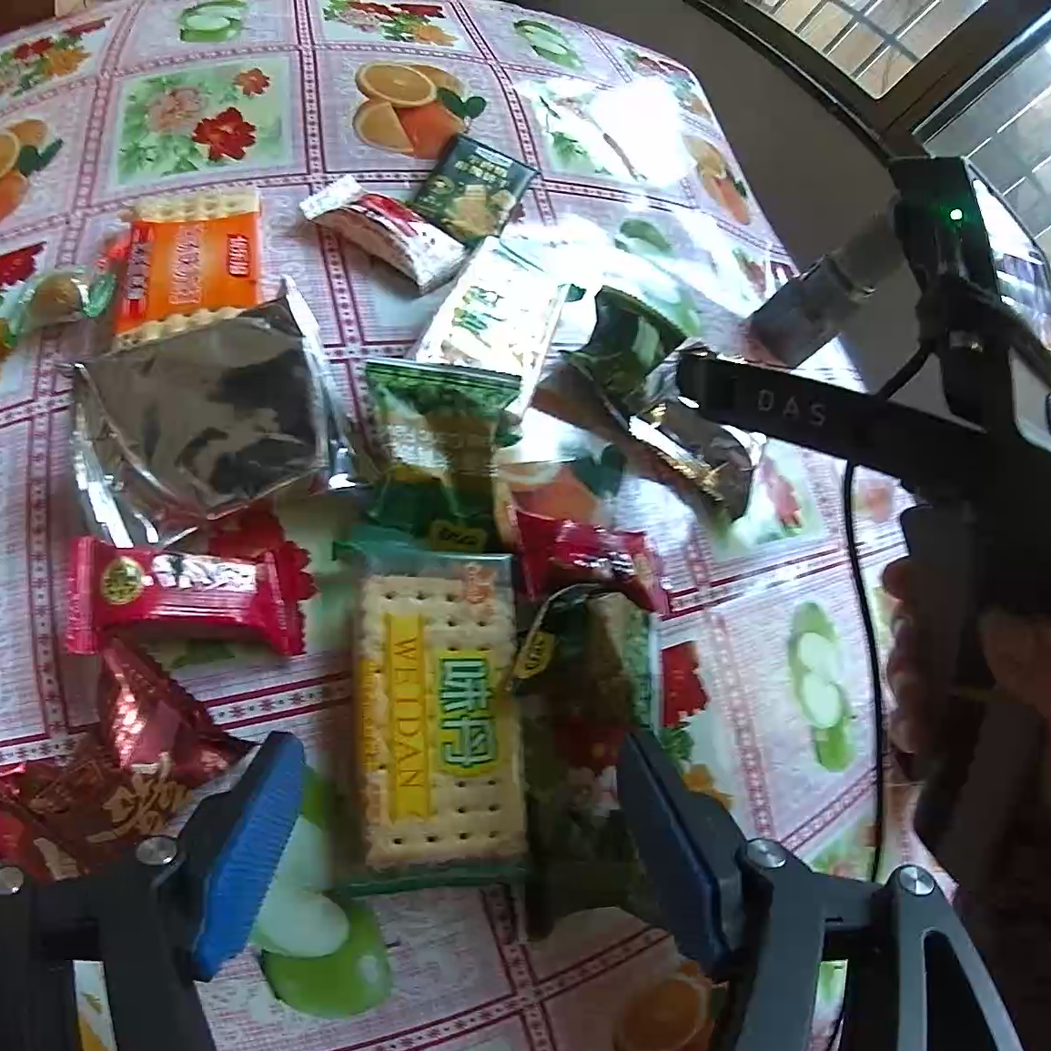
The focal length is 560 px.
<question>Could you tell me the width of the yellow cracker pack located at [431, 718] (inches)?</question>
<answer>1.9in</answer>
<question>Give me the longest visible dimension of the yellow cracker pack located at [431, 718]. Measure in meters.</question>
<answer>0.092m</answer>
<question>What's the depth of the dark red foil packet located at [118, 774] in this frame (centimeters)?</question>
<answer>11.0cm</answer>
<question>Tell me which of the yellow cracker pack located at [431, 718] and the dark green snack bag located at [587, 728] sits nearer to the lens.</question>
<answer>the yellow cracker pack</answer>
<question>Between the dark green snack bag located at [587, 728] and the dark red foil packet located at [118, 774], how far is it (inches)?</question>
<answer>5.7in</answer>
